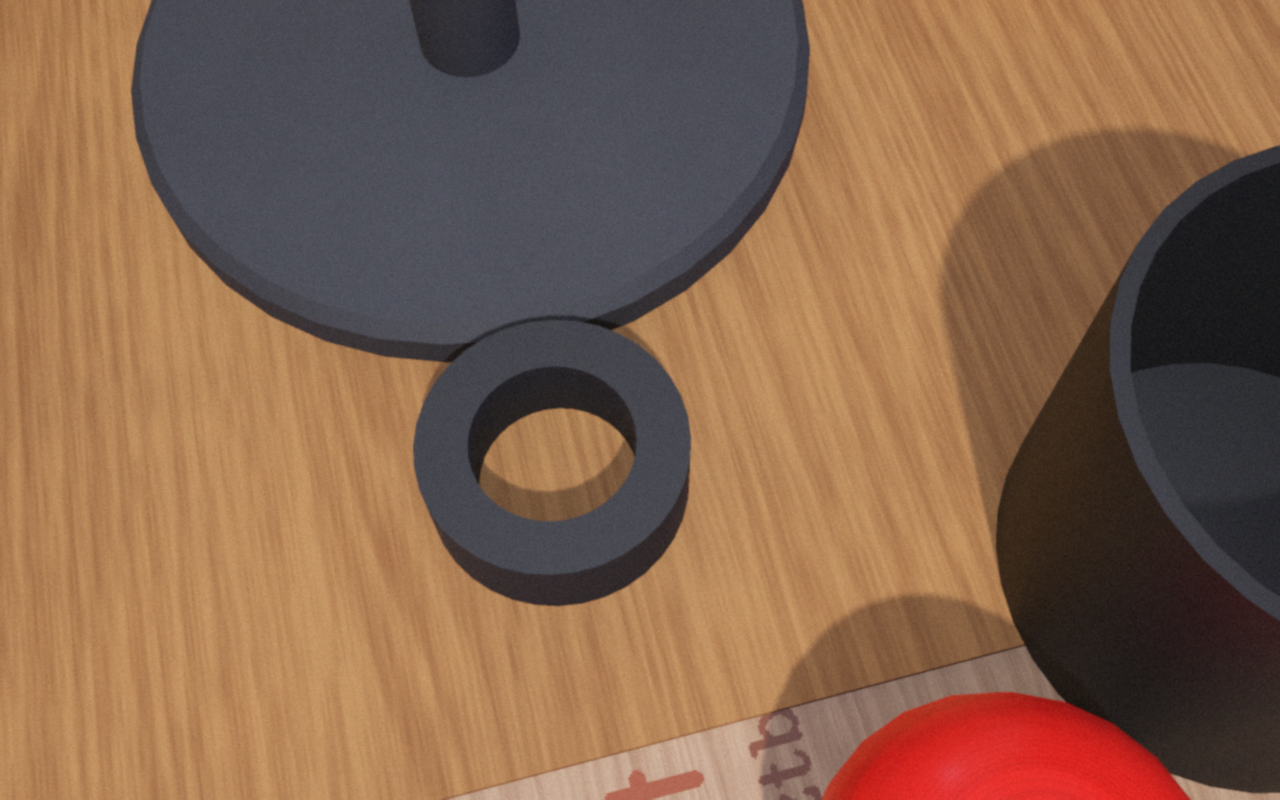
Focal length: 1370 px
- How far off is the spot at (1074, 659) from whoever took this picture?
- approximately 24.1 centimeters
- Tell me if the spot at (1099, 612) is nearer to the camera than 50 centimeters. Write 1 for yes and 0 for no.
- 1
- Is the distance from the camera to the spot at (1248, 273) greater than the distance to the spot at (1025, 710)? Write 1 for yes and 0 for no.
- 1
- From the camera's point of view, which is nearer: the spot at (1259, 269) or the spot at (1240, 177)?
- the spot at (1240, 177)
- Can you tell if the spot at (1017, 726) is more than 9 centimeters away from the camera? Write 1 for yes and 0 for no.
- 1
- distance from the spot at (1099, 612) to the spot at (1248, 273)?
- approximately 7.2 centimeters
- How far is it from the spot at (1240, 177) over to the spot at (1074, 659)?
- approximately 8.7 centimeters
